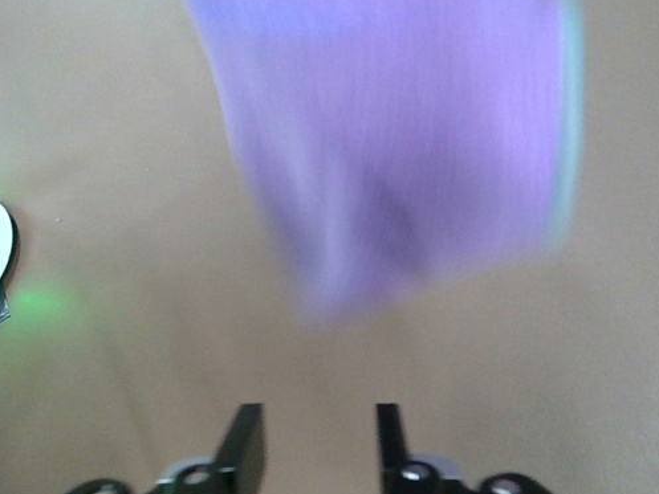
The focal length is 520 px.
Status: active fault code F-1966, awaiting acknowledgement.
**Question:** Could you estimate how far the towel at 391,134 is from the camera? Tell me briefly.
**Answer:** Maybe 278 mm.

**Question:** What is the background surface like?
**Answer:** A plain tan or beige surface

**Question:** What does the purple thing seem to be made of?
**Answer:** Soft fabric

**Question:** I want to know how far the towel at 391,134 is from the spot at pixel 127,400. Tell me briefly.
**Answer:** They're about 432 mm apart.

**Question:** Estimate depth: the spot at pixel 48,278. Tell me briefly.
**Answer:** The spot at pixel 48,278 sits about 635 mm away.

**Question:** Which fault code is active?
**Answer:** The active fault code is F-1966.

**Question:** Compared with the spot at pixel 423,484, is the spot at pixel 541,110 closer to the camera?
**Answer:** nope

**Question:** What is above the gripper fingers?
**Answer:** A blurry purple cloth

